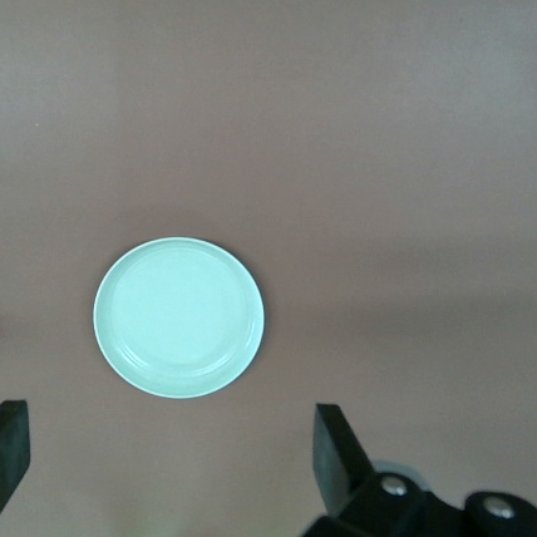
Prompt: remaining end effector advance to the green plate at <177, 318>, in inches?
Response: 16.3 in more.

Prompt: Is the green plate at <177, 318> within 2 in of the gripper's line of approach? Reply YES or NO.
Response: NO

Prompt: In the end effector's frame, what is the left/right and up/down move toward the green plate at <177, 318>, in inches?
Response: Shift 0.8 in to the left and 3.3 in down.

